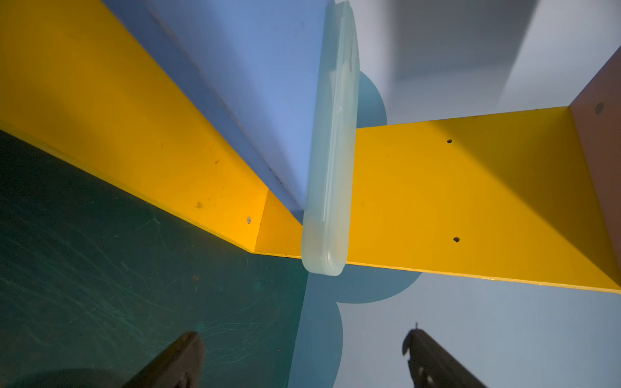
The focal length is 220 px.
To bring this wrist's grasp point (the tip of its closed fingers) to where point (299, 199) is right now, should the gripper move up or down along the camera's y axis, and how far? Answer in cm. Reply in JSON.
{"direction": "up", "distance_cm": 5.7}

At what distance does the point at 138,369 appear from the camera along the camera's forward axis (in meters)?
0.189

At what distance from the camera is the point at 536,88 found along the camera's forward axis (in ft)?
1.057

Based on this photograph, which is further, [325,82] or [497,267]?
[497,267]

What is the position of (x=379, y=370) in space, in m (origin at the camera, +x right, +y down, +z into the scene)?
(0.167, 0.338, 0.494)

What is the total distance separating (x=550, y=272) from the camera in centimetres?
21.0

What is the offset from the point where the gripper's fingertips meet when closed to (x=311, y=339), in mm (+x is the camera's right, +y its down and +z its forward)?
(14, 250, 452)

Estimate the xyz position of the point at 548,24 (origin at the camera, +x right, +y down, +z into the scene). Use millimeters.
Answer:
(290, -212, 263)

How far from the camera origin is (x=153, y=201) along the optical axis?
188 mm

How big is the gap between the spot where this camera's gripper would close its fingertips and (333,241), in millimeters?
70

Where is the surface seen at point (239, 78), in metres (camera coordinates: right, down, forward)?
(-0.027, -0.050, 0.088)

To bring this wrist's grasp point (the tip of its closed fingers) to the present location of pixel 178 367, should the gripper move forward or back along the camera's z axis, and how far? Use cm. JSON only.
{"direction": "back", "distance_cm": 2.1}

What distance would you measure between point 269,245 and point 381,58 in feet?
1.027

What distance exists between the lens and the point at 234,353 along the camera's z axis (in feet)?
1.015

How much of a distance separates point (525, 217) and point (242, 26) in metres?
0.305

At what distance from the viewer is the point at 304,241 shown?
0.470 feet

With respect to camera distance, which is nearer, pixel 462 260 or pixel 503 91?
pixel 462 260

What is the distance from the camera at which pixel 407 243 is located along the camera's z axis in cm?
26.0

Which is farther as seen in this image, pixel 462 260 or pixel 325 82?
pixel 462 260

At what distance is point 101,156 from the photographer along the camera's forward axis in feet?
0.498

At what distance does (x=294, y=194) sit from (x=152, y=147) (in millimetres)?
138

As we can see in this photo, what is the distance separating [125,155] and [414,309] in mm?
597

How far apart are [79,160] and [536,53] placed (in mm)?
504

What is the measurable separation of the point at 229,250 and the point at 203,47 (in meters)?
0.250

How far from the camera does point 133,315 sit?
184 mm

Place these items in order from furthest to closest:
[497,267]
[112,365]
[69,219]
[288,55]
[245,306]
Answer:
1. [245,306]
2. [497,267]
3. [112,365]
4. [69,219]
5. [288,55]

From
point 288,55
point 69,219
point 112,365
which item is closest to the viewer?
point 288,55
